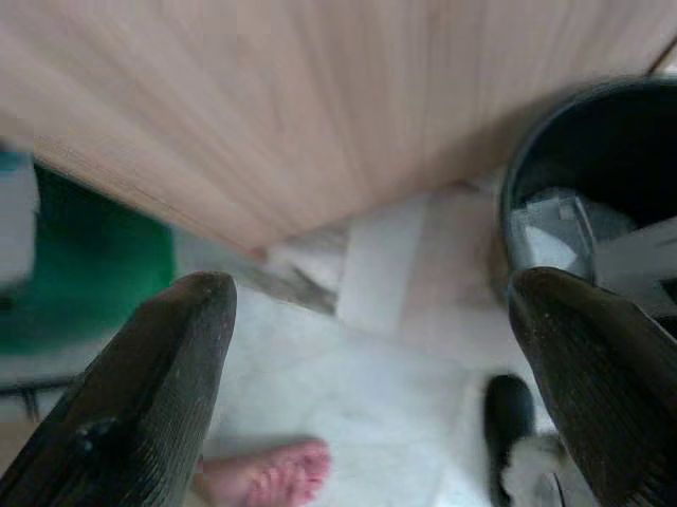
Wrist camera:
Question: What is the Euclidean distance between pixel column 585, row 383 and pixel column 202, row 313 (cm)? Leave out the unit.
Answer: 6.8

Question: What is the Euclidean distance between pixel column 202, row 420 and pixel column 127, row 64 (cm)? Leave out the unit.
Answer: 24.7

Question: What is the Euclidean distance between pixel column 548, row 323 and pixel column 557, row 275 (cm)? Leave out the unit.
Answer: 1.2

